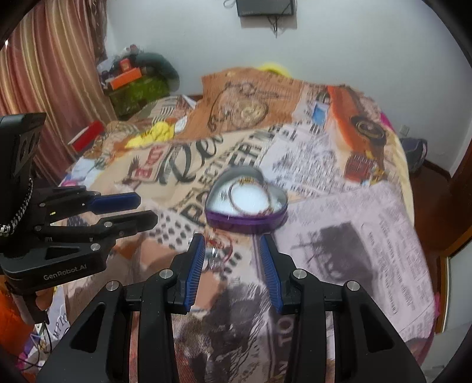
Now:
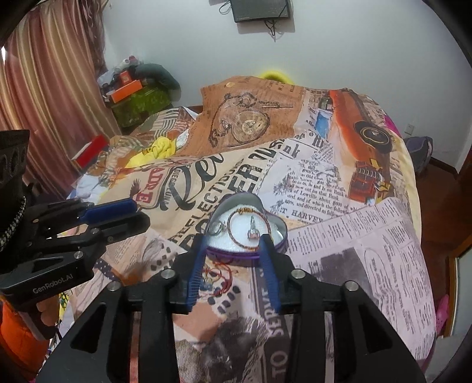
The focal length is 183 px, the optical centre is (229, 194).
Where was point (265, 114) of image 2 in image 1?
[264, 103]
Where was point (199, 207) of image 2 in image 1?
[199, 180]
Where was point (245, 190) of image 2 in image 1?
[246, 165]
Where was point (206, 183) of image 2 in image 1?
[206, 160]
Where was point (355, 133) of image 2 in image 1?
[351, 126]
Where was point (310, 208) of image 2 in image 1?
[307, 184]
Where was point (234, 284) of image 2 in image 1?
[235, 251]
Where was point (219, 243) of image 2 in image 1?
[220, 210]
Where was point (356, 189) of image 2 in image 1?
[351, 171]
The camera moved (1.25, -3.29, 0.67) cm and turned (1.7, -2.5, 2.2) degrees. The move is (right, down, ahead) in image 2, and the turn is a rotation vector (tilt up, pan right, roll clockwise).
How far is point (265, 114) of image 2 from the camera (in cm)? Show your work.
Same point in image 1: (264, 103)
Lens distortion: too large to triangulate
Depth: about 54.7 cm
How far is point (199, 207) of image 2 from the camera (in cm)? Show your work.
Same point in image 1: (199, 180)
Lens distortion: small
With the camera's turn undone = (199, 180) rotated by (-1.7, 2.5, -2.2) degrees = (207, 187)
Shift in y = 187 - 207 = -20 px
Pixels from centre = 187 - 194 = -7 px
Depth = (focal length * move down - pixels from centre * move ahead) / shift = (183 * (-3.29) - (-7) * 0.67) / (-20) = (-602.07 - (-4.69)) / (-20) = -597.38 / (-20) = 29.9 cm
